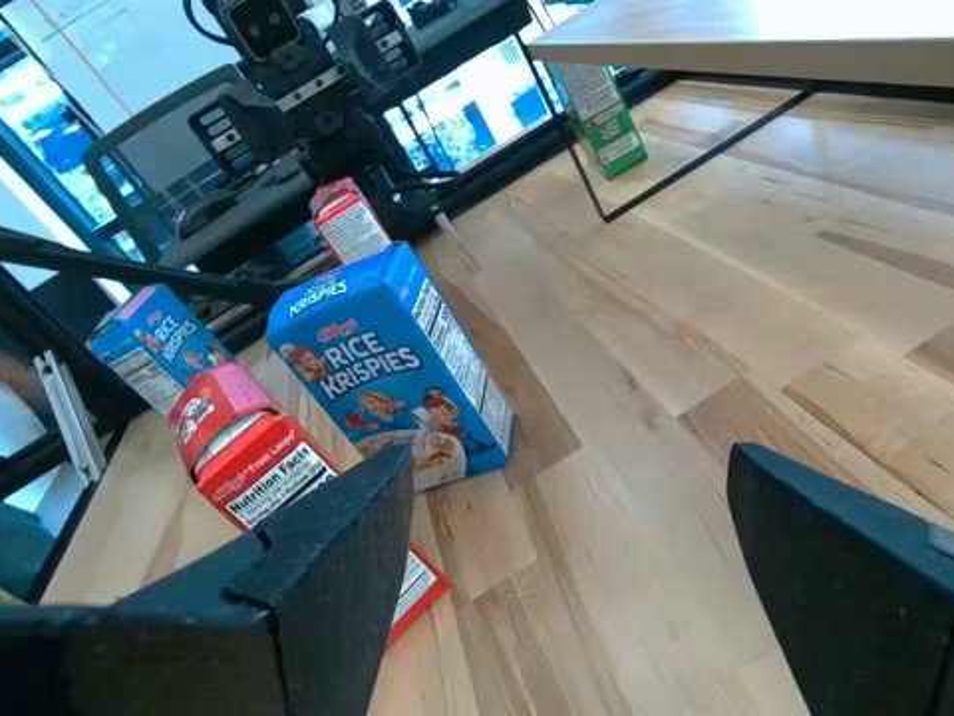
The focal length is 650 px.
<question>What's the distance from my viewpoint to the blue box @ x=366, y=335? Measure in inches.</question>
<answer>12.0 in</answer>
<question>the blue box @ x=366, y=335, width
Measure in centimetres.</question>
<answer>7.9 cm</answer>
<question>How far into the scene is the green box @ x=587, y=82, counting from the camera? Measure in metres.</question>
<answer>0.549 m</answer>
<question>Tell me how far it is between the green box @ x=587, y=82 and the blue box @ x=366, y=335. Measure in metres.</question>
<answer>0.358 m</answer>
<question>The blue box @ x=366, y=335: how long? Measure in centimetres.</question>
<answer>12.7 cm</answer>
